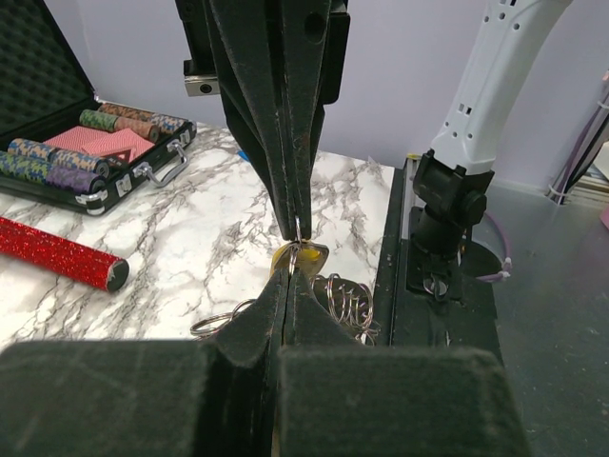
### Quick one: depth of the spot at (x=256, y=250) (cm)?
50.0 cm

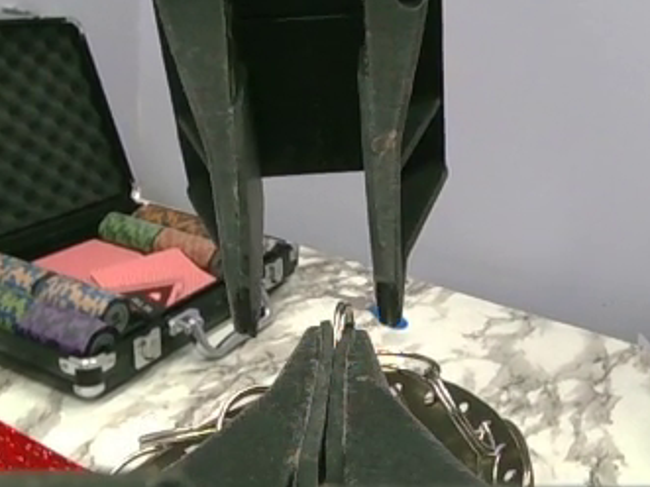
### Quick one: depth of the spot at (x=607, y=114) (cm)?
72.6 cm

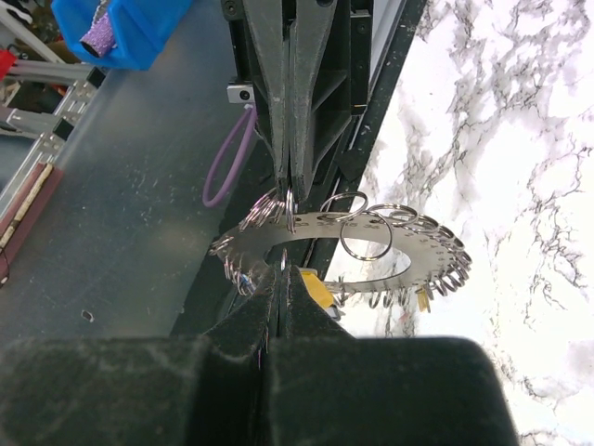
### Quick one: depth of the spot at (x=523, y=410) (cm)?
29.8 cm

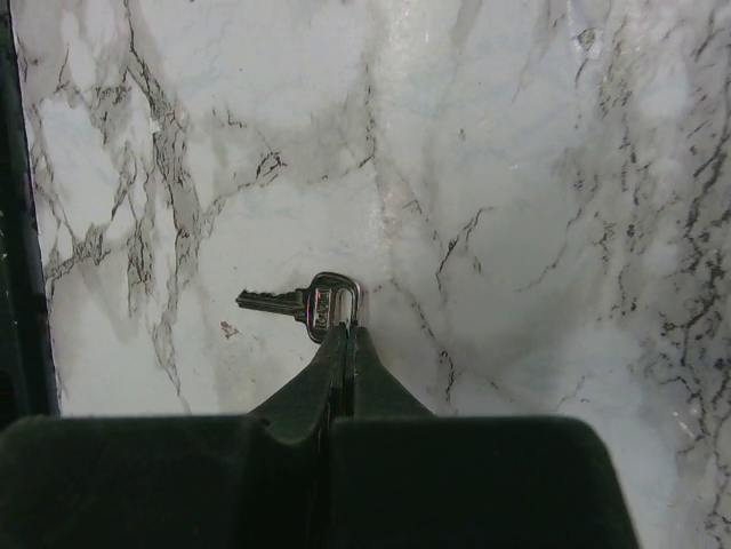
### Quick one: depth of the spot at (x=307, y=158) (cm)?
15.0 cm

